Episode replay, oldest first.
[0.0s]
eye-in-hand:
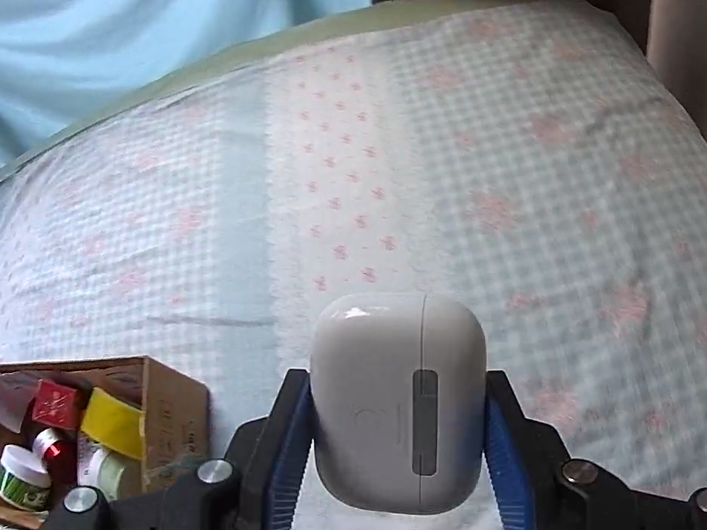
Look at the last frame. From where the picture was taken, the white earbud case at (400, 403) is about 10.0 centimeters away.
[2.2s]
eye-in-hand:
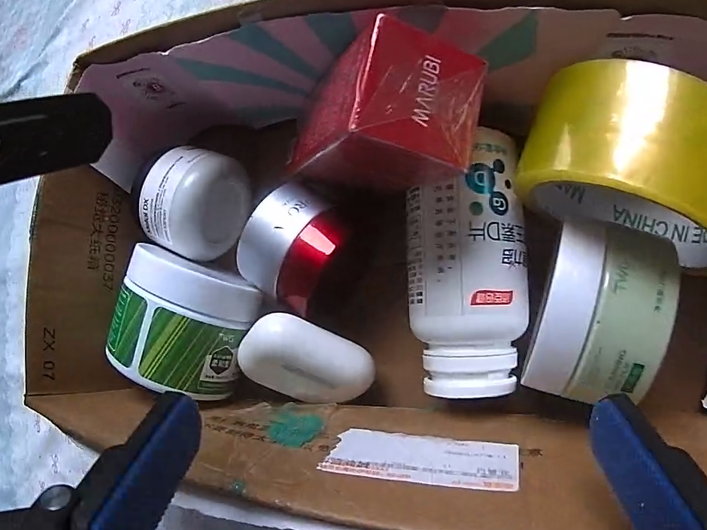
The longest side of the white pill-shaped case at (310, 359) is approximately 5.5 centimeters.
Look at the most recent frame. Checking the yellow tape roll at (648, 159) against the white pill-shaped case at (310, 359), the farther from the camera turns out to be the white pill-shaped case.
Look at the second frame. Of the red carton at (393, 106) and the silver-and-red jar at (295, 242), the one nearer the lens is the red carton.
